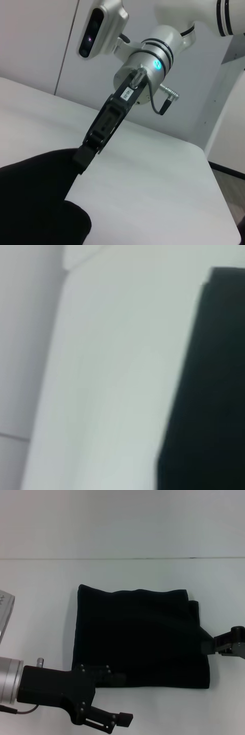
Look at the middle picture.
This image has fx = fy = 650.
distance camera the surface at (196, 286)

Its depth is about 19.9 inches.

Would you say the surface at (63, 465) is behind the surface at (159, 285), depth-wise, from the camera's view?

Yes.

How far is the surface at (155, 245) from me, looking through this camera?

Roughly 23.5 inches from the viewpoint.

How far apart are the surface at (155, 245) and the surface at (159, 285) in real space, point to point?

roughly 1.9 inches

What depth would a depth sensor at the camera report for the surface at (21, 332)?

The camera is 34.3 inches from the surface at (21, 332).

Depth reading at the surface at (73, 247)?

Roughly 32.4 inches.

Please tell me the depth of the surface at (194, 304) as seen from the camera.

It's 19.6 inches away.

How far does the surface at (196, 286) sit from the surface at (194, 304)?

It's about 0.6 inches.

